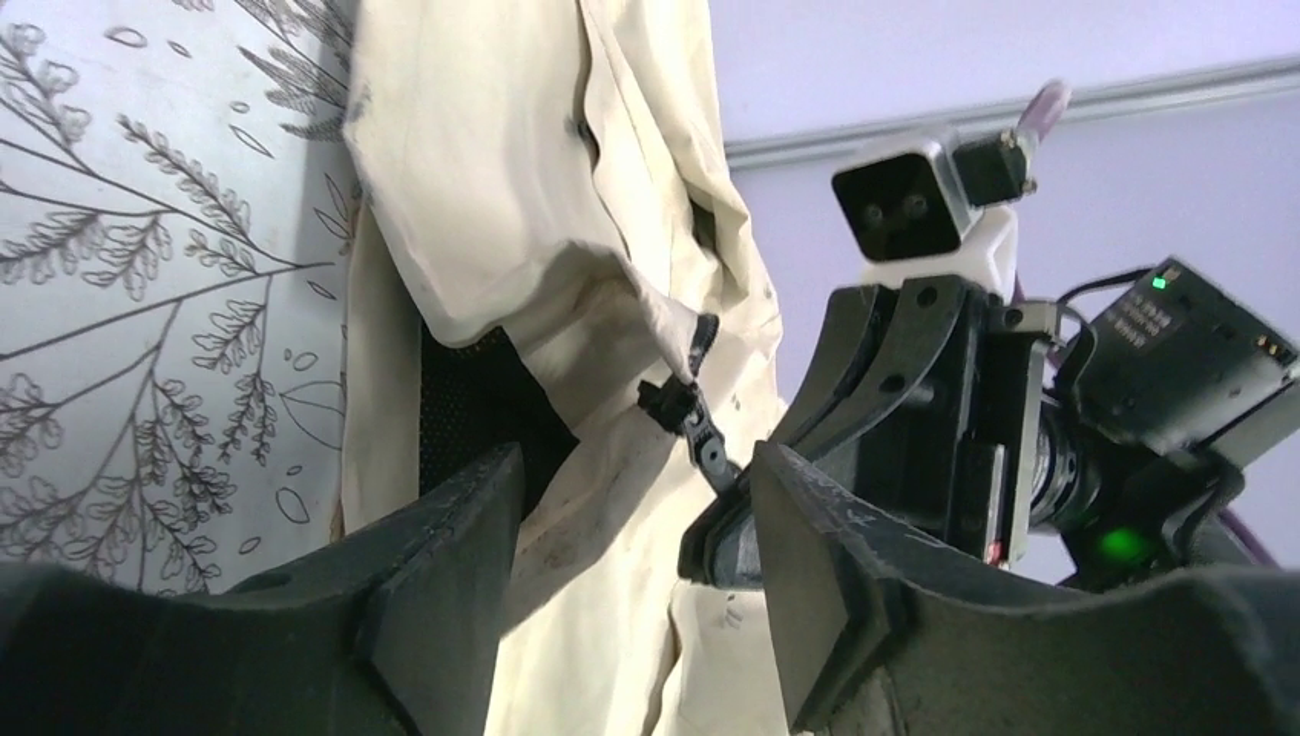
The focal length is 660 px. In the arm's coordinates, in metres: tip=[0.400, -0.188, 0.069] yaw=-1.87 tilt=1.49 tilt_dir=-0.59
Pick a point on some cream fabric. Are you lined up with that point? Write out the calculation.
Cream fabric: pixel (534, 131)
Where the gripper would land if it went straight down: (415, 473)
Error right in the picture ≈ 0.031 m
Error up in the picture ≈ 0.136 m
Picture right, in the arm's axes = (cos(yaw), sin(yaw)) = (cos(-1.87), sin(-1.87)) = (-0.295, -0.956)
Picture up, in the arm's axes = (-sin(yaw), cos(yaw)) = (0.956, -0.295)
Move = error right × picture right + error up × picture up = 0.031 × (-0.295, -0.956) + 0.136 × (0.956, -0.295) = (0.121, -0.070) m
Target = tip + move = (0.400, -0.188) + (0.121, -0.070) = (0.521, -0.258) m
Distance to move = √(0.121² + (-0.070)²) = 0.140 m
Lined up (within 0.02 m)? 0.140 ≥ 0.02, so no
